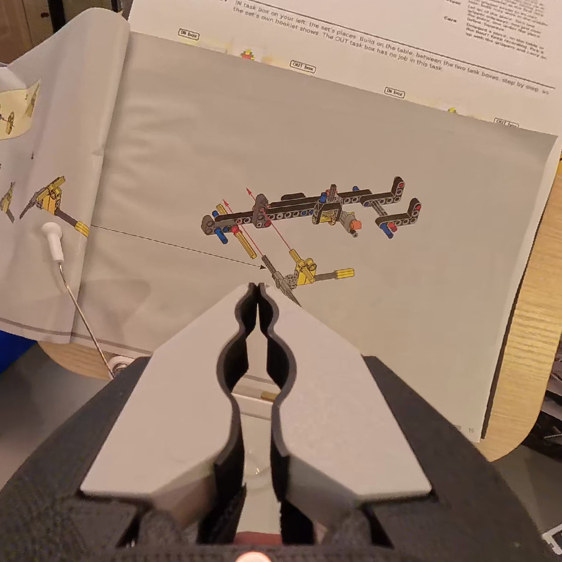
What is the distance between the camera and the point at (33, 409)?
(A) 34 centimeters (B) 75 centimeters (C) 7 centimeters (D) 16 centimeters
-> A
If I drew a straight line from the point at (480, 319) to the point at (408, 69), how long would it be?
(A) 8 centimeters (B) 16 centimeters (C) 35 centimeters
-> B
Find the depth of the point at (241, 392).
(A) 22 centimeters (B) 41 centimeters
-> A
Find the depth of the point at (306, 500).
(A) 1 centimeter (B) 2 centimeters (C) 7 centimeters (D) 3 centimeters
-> C
